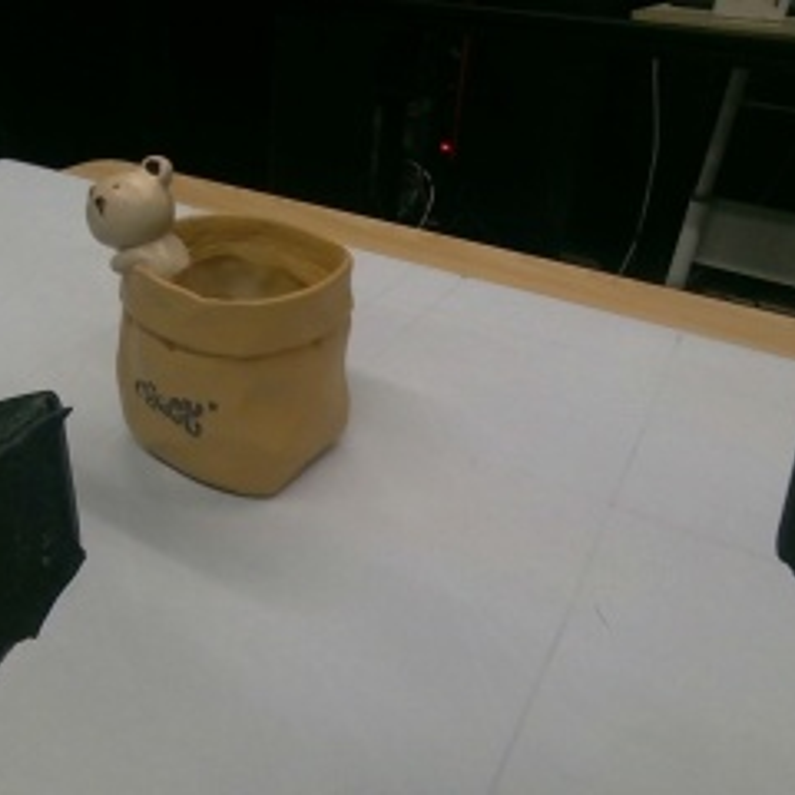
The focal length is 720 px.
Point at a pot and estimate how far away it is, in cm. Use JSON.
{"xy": [233, 356], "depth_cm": 21.7}
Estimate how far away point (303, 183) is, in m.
1.473
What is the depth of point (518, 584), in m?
0.223
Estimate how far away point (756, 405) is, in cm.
31.2
